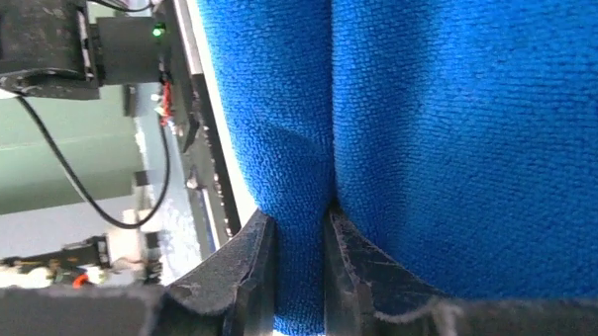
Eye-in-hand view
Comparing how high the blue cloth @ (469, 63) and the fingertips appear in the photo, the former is higher.
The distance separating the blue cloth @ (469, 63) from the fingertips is 8 centimeters.
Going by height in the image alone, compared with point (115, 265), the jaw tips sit higher.
